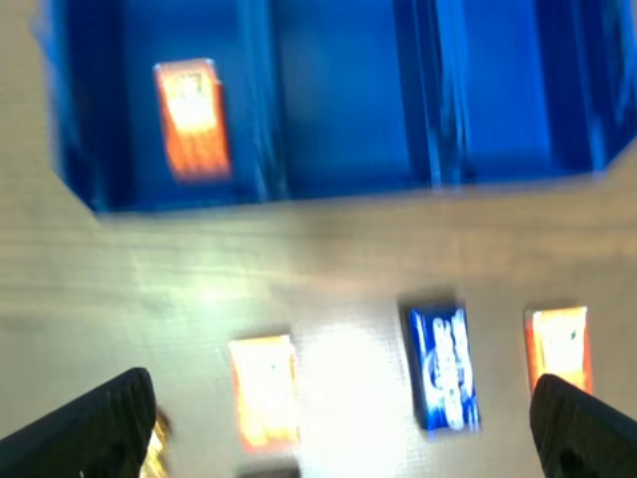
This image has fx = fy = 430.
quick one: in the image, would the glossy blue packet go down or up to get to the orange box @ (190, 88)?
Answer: up
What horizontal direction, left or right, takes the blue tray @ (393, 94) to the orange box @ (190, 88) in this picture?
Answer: left
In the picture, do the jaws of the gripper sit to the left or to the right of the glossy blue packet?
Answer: left
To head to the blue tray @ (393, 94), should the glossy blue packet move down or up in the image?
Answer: up
